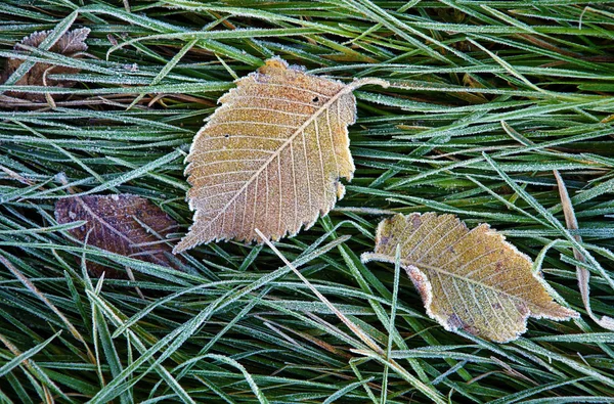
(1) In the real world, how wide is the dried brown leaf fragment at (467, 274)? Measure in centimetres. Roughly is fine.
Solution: approximately 4 cm
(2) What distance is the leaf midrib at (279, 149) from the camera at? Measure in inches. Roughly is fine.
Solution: approximately 12 in
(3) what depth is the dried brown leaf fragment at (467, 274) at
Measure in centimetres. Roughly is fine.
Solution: approximately 31 cm
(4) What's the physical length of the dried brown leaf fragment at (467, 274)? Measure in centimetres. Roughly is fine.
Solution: approximately 7 cm
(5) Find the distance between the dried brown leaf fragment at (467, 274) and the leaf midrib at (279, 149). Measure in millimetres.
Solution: approximately 78 mm
